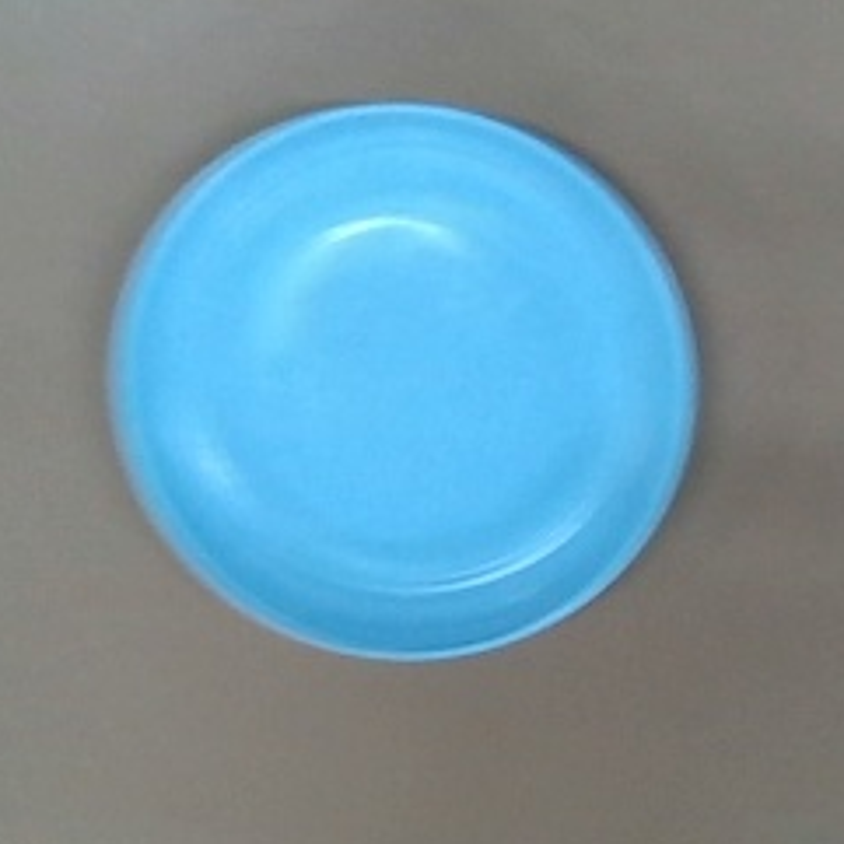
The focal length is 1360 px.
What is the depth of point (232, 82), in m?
0.469
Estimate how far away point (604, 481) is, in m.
0.497
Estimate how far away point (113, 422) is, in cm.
50.1
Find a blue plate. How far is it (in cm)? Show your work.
Pixel: (407, 365)
Edge pixels: (113, 381), (695, 381)
Apparent span = 695 - 113 = 582 px
Physical span ≈ 20.1 cm
Depth = focal length * physical span / apparent span = 1360 * 20.1 / 582 = 47.0 cm
